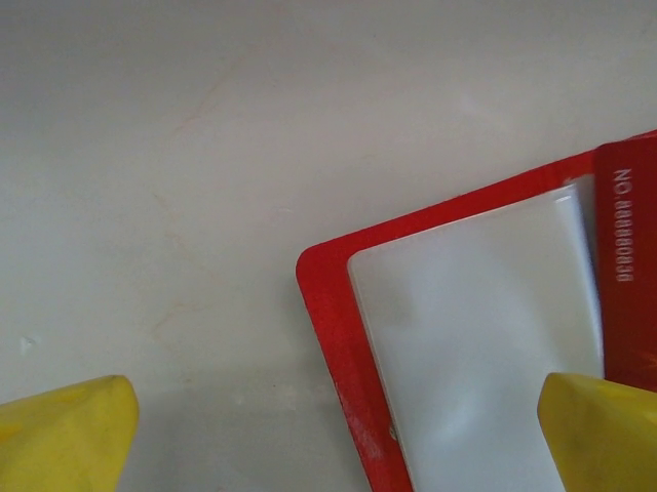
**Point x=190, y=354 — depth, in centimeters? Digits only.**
11.8

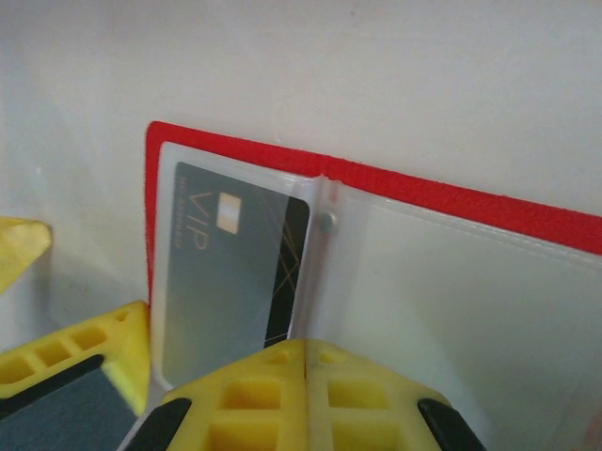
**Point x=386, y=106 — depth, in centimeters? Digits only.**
9.2

